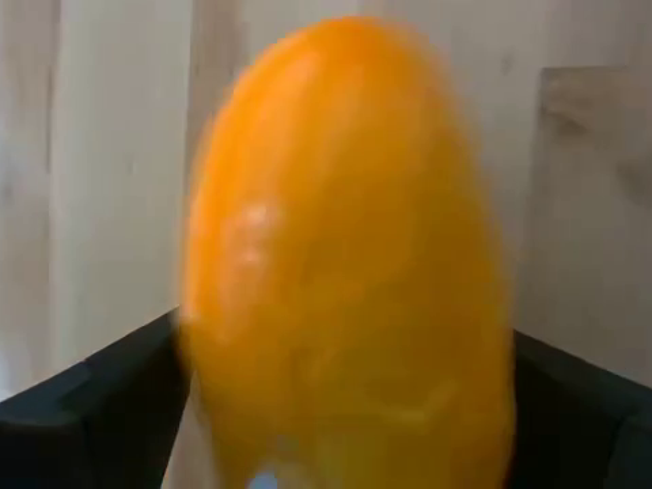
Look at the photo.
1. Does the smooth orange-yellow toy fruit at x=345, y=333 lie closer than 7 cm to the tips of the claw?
Yes.
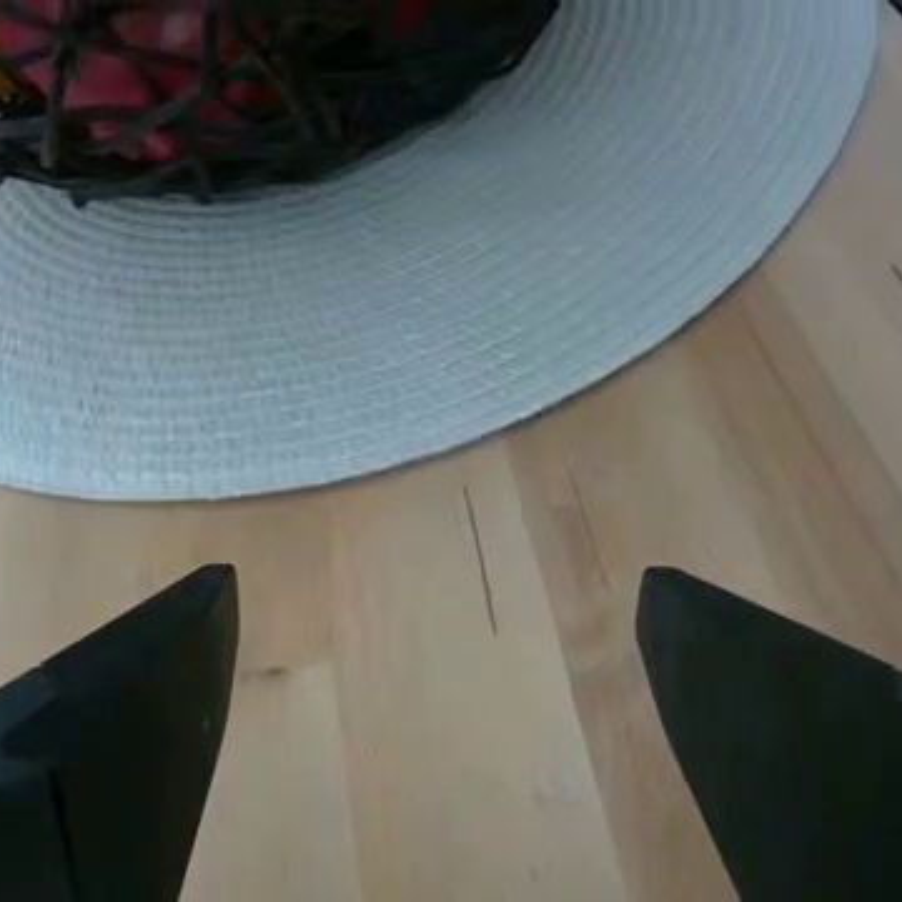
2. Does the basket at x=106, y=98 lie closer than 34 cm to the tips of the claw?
Yes.
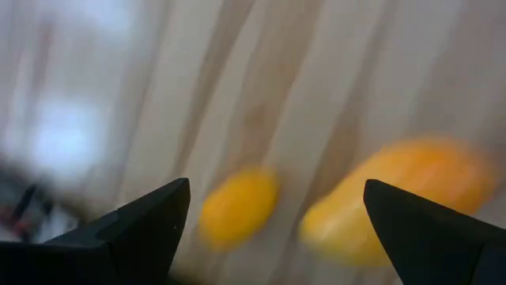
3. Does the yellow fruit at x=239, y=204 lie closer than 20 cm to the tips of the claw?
Yes.
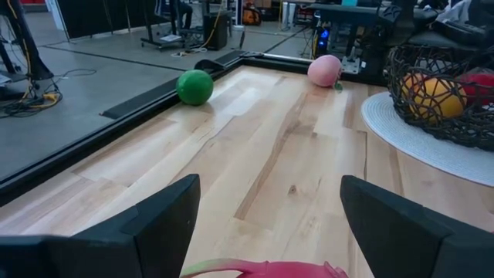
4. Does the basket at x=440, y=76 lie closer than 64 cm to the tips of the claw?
Yes.
